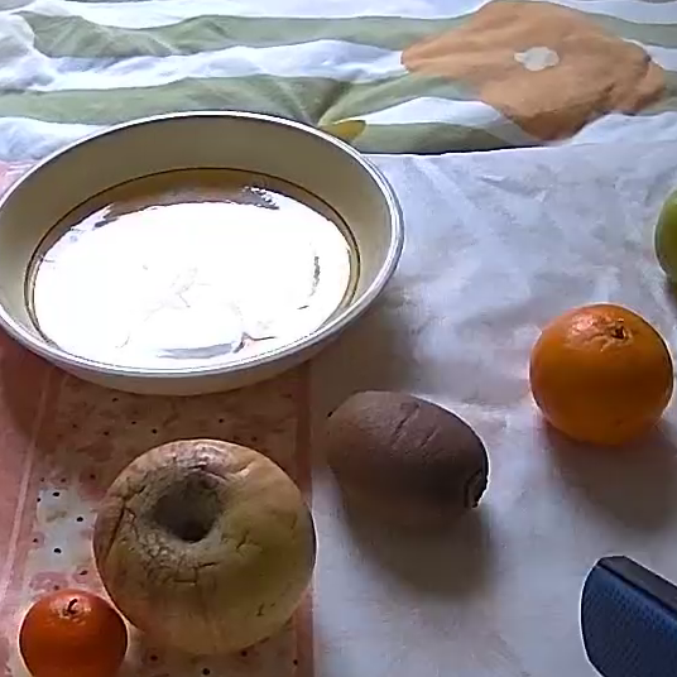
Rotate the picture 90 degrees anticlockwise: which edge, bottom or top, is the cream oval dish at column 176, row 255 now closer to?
Bottom.
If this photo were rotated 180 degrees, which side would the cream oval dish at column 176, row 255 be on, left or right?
Right.
